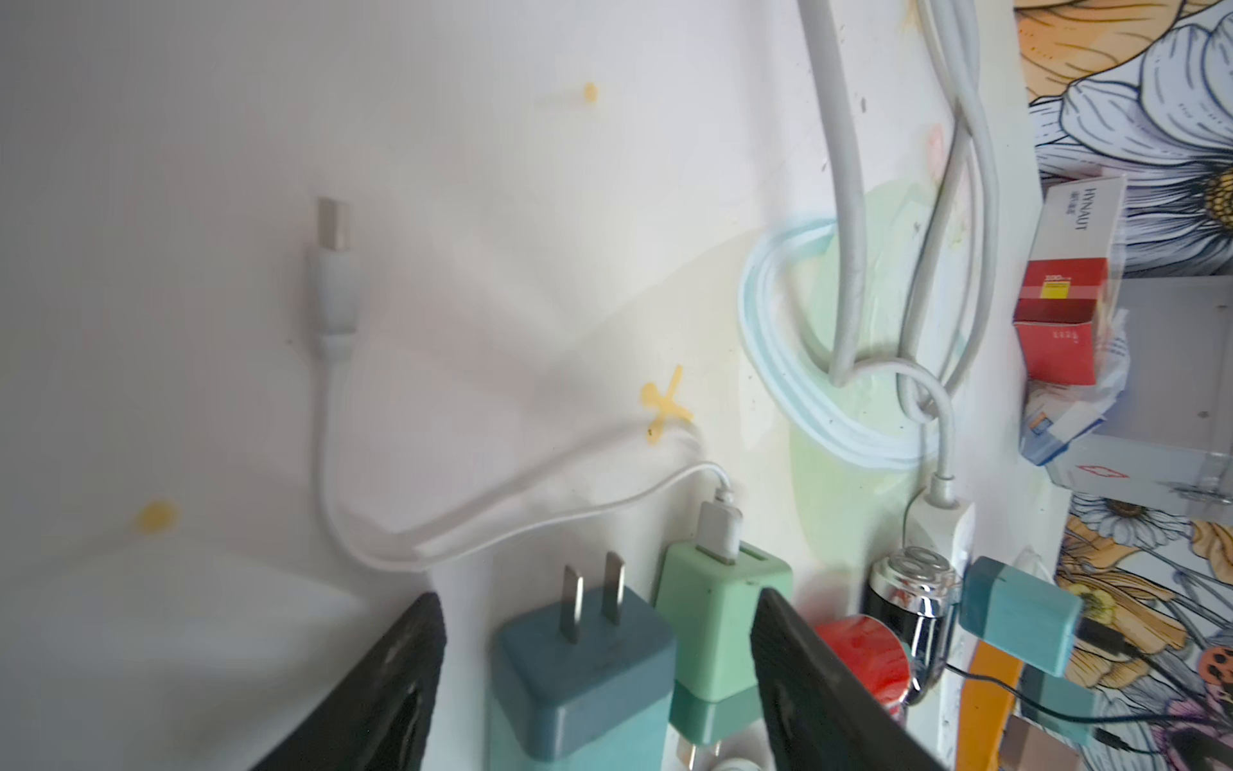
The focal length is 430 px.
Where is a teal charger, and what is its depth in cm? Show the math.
Pixel: (584, 656)
Edges: (490, 661), (675, 663)
Span in the image = sqrt((675 - 490)**2 + (663 - 661)**2) = 185 px
Real span ~ 4.4 cm
Depth = focal length * real span / span in the image = 430 * 4.4 / 185 = 10.2 cm
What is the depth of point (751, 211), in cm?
14.6
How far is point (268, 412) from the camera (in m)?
0.077
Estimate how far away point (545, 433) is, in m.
0.110
